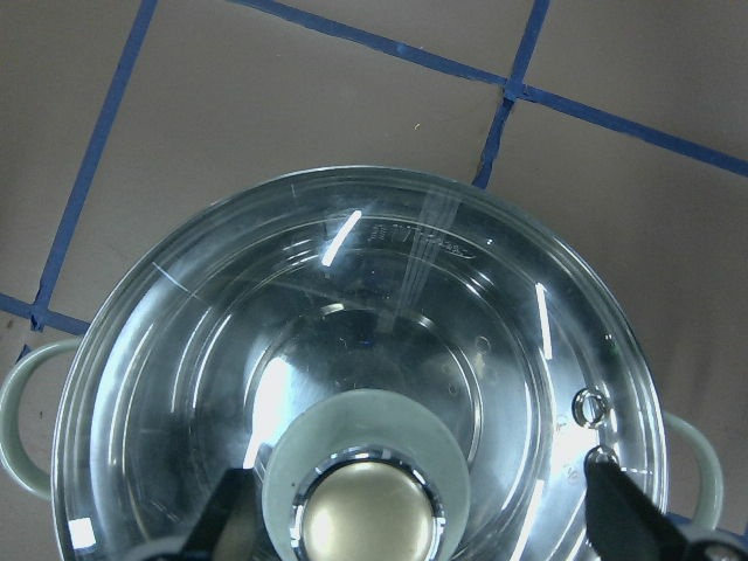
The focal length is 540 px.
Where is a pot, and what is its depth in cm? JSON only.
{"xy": [188, 388], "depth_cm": 25.9}
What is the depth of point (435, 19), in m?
0.36
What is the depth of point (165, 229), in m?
0.35
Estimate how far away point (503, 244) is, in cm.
23.2
